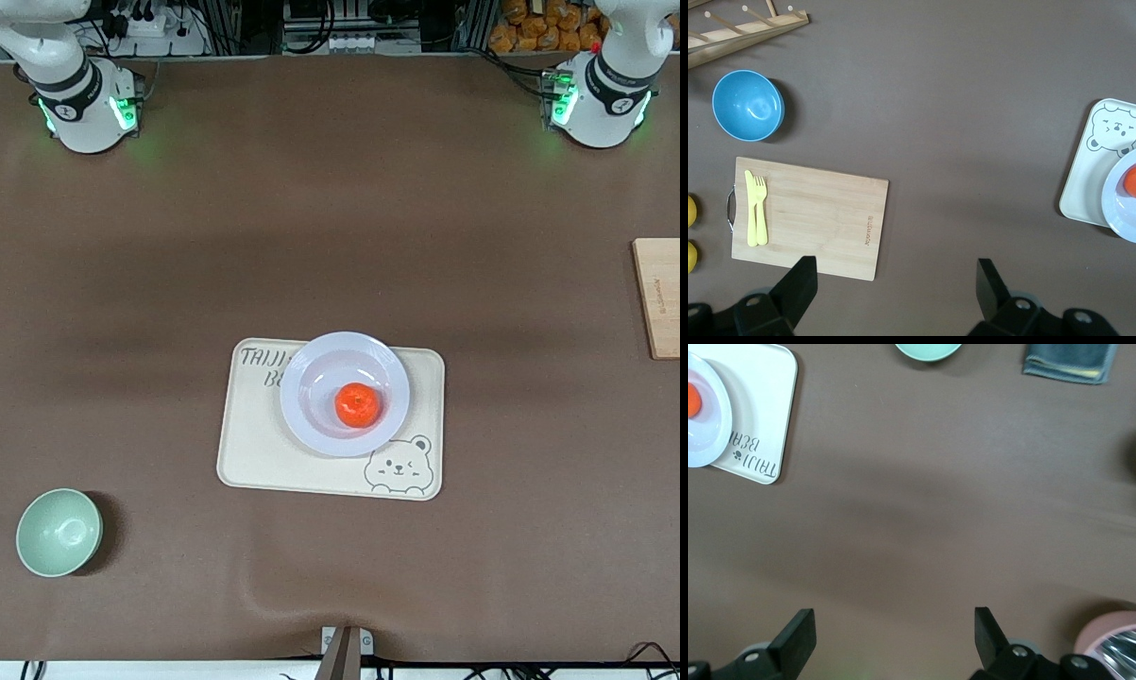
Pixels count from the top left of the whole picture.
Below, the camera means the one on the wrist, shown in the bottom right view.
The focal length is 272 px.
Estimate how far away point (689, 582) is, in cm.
67.4
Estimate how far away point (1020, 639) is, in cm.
52.8
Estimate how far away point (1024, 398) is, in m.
0.442
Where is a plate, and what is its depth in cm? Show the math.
Position in the image: (709, 424)
Opposite edges: (710, 365), (710, 463)
Span in pixels = 463 - 365 = 98 px
Actual span ≈ 19.5 cm
Depth = focal length * actual span / span in pixels = 272 * 19.5 / 98 = 54.1 cm
